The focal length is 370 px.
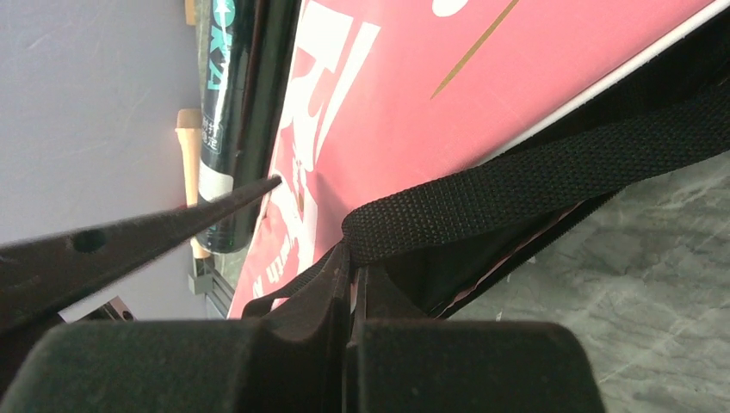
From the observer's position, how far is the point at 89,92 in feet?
1.620

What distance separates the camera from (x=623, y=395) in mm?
178

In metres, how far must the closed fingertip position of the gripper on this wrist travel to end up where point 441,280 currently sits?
0.037

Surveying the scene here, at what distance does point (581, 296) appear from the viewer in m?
0.186

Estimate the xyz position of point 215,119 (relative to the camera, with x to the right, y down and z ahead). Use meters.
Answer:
(-0.148, -0.081, 0.353)

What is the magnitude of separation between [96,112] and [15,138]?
3.60 inches

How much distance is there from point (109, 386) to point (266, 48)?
332 mm

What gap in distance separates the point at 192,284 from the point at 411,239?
623 mm

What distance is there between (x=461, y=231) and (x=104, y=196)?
589 mm

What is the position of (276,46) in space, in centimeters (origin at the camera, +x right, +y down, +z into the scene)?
(-8.2, -13.7, 32.1)

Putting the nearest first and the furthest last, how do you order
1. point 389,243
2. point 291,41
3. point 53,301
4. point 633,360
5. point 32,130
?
point 53,301
point 389,243
point 633,360
point 291,41
point 32,130

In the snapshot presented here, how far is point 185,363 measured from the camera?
0.101ft

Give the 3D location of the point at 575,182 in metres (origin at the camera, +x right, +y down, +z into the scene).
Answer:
(0.061, -0.007, 0.112)

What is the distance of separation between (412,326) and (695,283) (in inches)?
6.89

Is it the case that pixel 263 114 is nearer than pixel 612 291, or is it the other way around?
pixel 612 291

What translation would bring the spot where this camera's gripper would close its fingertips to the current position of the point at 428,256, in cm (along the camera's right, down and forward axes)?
(2.8, 0.2, 0.1)

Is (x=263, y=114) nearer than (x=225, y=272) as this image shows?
Yes

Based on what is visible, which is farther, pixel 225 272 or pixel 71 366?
pixel 225 272

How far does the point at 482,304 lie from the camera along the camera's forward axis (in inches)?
9.13

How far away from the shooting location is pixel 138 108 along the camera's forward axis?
1.758 ft

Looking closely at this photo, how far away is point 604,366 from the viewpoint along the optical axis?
0.183 metres

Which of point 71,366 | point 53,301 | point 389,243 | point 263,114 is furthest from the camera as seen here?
point 263,114

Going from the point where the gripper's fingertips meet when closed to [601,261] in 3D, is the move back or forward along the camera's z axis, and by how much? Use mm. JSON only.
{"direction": "forward", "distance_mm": 27}

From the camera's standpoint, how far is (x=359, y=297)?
0.092 meters

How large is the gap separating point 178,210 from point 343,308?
0.283 ft

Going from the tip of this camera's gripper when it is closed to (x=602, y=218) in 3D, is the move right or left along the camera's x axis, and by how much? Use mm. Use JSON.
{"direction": "right", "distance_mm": 113}

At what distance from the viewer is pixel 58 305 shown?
0.099 meters
